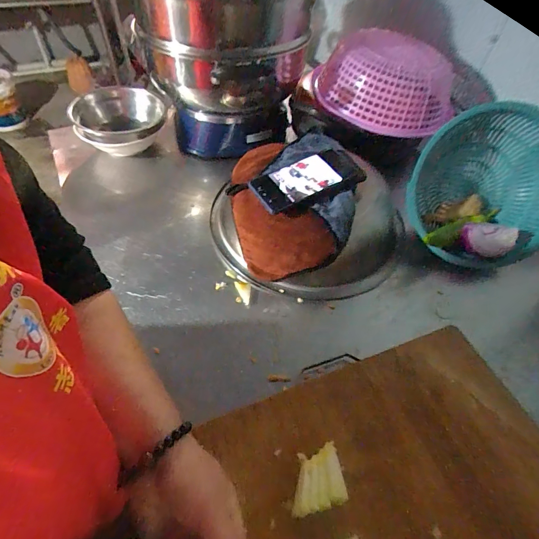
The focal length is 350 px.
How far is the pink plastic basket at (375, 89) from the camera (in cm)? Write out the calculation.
Opposite edges: (313, 83), (452, 83)
True size ≈ 29.8 cm
Size in pixels = 452 - 313 = 139 px
Depth = focal length * true size / size in pixels = 350 * 29.8 / 139 = 75.0 cm
